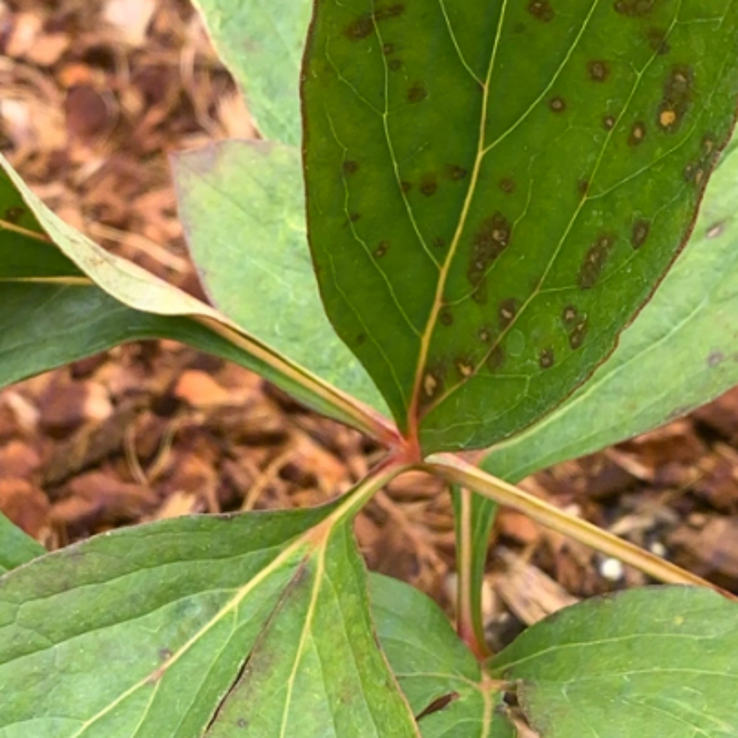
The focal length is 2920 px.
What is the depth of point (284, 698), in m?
0.35
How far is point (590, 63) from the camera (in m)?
0.33
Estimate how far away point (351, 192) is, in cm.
34.1
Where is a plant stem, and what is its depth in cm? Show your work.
Pixel: (559, 521)
Opposite edges: (426, 455), (724, 596)
Size in the image = sqrt((724 - 426)^2 + (596 - 455)^2) = 330 px
Real size: about 4.4 cm
Depth = focal length * real size / size in the image = 2920 * 4.4 / 330 = 38.9 cm
